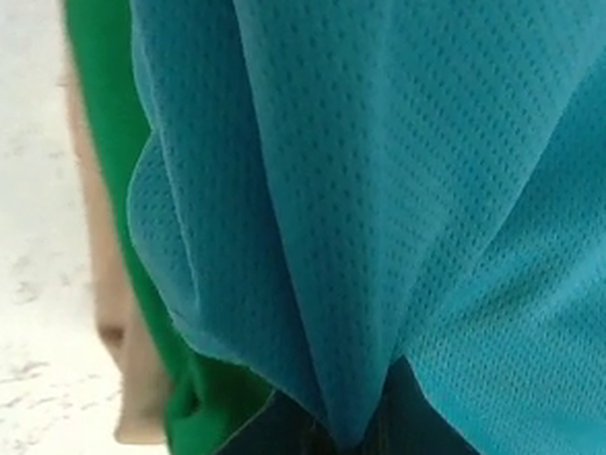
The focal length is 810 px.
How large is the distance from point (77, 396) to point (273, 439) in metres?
0.18

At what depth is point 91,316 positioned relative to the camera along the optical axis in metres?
0.24

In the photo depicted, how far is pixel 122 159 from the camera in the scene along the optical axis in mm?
180

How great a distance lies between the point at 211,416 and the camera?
18.5 cm

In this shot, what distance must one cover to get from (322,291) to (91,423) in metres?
0.19

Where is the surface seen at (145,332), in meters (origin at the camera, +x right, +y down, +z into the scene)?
(-0.039, 0.026, 0.202)

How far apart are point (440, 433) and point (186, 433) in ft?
0.36

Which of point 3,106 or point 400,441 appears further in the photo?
point 3,106

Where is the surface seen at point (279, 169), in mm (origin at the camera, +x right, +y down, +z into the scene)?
(-3, -7, 93)

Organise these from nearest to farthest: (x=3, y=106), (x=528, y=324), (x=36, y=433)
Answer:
(x=528, y=324)
(x=3, y=106)
(x=36, y=433)

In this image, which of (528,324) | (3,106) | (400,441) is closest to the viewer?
(400,441)

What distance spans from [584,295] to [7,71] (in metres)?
0.14

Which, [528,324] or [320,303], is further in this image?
[528,324]

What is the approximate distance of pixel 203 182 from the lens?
0.09 m

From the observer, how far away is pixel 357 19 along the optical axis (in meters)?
0.09

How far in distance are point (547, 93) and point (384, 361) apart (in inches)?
1.97

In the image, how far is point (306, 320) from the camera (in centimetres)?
9.9

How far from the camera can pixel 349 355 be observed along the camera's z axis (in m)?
0.10

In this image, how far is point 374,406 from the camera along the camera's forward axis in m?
0.10

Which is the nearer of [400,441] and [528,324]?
[400,441]

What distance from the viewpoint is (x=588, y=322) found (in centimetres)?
17.9

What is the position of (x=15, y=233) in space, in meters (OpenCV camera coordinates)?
(-0.075, 0.002, 0.217)

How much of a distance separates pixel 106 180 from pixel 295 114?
0.10 meters
